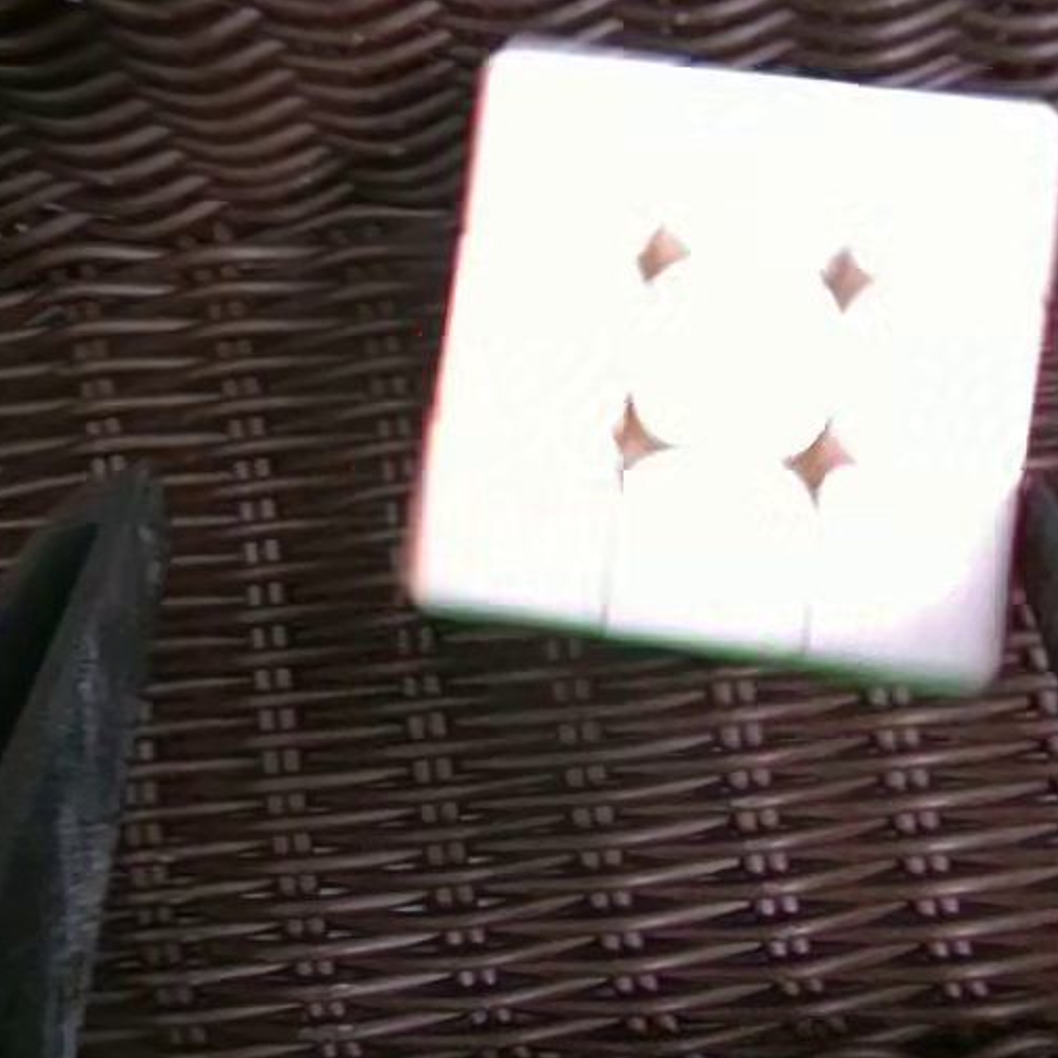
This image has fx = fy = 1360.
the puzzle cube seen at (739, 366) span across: 6.2 centimeters
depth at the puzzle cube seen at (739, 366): 14.1 centimeters
